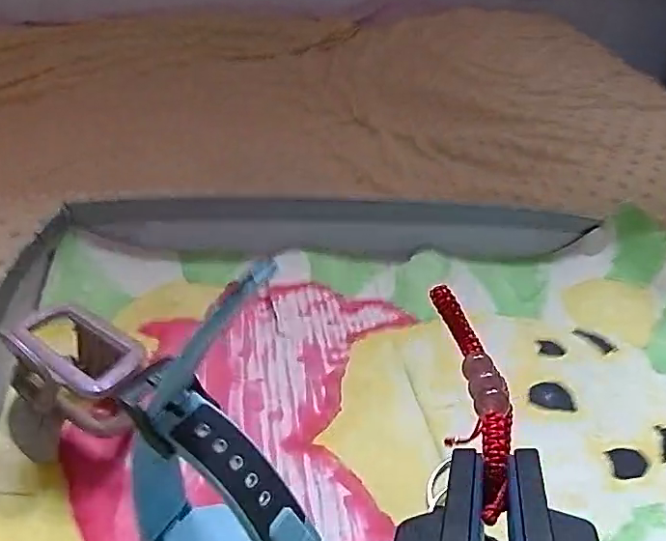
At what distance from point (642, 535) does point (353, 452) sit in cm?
11.4

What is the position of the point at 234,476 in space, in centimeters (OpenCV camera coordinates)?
(-2.7, 5.0, 14.2)

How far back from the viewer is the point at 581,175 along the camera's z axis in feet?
1.636

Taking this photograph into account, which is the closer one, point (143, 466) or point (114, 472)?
point (143, 466)

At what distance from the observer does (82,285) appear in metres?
0.294

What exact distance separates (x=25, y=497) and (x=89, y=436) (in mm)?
38

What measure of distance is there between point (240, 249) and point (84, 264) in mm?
90

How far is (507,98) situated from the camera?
63.3cm

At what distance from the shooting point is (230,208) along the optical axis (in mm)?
332

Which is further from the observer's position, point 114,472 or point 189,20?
point 189,20

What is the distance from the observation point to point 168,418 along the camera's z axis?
14.3 centimetres

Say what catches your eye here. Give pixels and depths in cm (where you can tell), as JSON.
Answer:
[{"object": "colourful cartoon cloth", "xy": [596, 350], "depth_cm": 28.1}, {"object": "metal ring", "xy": [437, 484]}, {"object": "blue watch", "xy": [216, 494]}, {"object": "red cord bracelet", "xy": [478, 377]}]

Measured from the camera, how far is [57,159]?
0.540 meters

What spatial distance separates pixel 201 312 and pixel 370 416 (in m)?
0.103

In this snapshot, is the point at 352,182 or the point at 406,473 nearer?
the point at 406,473

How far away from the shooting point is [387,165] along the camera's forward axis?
58.9cm

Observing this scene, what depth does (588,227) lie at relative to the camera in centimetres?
35.7

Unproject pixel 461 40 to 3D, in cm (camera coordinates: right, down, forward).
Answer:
(16.3, -32.1, 76.8)
